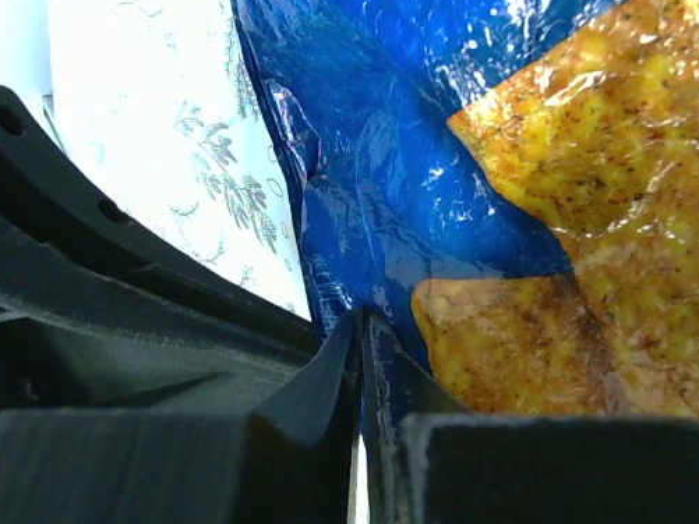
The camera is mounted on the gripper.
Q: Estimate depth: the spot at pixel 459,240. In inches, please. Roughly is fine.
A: Looks like 5 inches.
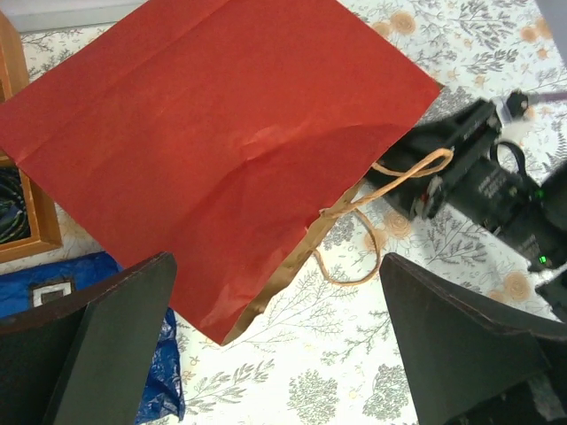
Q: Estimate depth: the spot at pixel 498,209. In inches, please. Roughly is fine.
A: Looks like 12 inches.
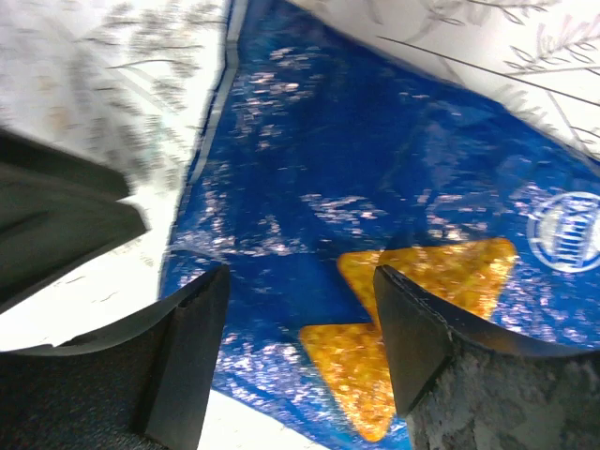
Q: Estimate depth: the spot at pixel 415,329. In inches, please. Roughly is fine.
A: Looks like 4 inches.
